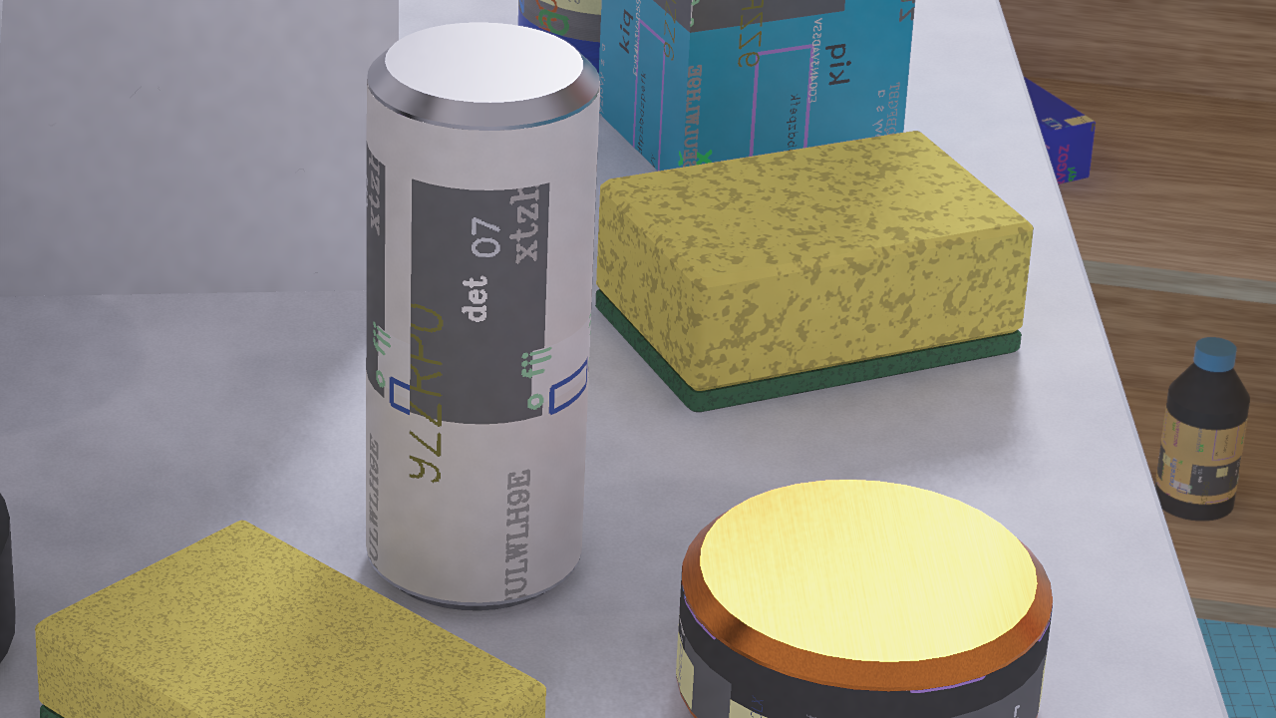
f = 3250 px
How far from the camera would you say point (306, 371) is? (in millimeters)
882
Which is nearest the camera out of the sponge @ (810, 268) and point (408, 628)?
point (408, 628)
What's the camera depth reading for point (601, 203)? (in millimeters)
902
